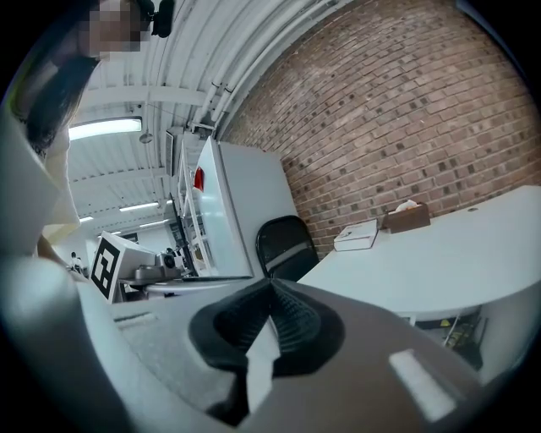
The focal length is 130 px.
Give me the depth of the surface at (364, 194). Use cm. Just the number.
65.8
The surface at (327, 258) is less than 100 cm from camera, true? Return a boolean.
true
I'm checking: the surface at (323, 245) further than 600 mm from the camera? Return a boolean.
true
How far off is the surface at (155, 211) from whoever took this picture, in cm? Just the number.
293.0
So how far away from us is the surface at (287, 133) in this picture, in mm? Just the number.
955
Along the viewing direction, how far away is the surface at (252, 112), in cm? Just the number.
120.6
